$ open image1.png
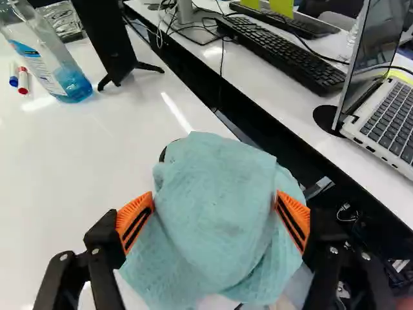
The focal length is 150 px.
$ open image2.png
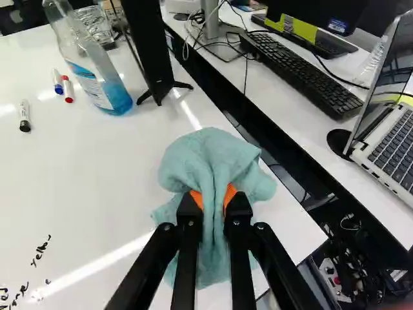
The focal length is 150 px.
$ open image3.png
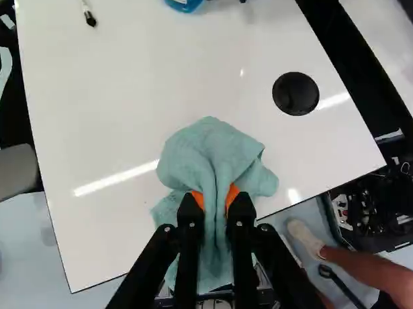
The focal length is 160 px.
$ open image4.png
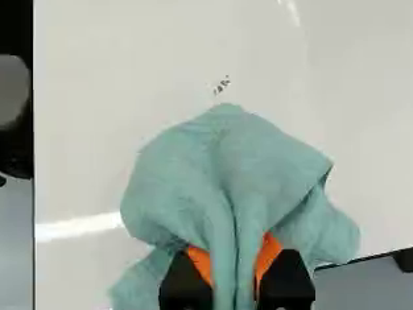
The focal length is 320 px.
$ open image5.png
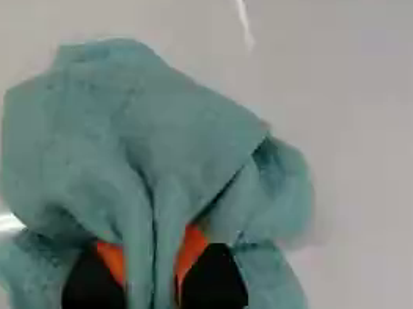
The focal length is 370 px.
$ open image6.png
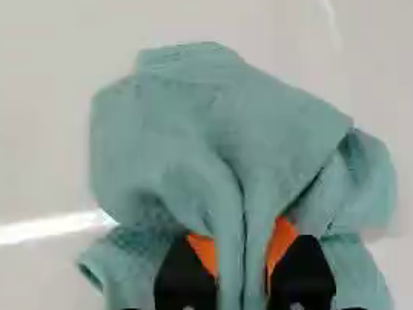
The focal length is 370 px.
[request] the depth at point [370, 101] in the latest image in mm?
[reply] About 231 mm.
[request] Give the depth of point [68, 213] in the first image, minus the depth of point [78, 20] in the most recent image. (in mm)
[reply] -70 mm.
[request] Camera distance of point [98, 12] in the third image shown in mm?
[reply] About 362 mm.
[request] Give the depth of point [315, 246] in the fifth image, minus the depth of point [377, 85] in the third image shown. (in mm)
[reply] -89 mm.
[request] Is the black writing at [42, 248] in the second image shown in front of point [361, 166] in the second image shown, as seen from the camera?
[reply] Yes.
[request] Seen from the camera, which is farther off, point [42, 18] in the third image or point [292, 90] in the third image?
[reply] Point [42, 18] in the third image.
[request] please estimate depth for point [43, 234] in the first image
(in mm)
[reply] About 186 mm.
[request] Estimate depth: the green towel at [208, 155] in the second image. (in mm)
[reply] About 162 mm.
